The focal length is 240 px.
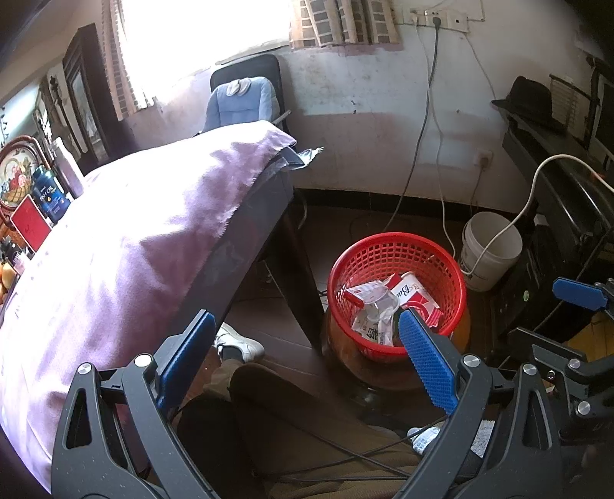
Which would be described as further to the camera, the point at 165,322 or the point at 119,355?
the point at 165,322

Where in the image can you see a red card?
(30,227)

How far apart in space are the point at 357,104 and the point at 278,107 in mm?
330

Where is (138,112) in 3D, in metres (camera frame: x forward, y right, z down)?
(1.178, -1.223, -0.962)

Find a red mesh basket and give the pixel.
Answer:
(399, 250)

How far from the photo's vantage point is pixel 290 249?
0.443m

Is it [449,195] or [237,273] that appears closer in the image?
[237,273]

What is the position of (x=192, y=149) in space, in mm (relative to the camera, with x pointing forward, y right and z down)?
(278, -158, -132)

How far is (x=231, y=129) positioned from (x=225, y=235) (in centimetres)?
17.4

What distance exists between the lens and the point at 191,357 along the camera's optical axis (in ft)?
0.263

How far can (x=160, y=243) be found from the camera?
165mm

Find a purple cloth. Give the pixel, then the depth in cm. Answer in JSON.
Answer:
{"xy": [127, 238], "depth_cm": 15.9}

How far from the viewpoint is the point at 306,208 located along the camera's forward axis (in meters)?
1.343

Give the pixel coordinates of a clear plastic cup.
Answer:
(379,301)

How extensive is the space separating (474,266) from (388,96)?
753mm

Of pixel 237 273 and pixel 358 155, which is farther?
pixel 358 155

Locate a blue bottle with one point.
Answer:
(48, 194)

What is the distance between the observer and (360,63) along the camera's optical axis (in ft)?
2.350

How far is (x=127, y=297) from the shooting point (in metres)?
0.133

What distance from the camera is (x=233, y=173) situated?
233 millimetres

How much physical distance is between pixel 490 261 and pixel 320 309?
620 mm

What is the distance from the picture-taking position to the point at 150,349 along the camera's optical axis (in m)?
0.134
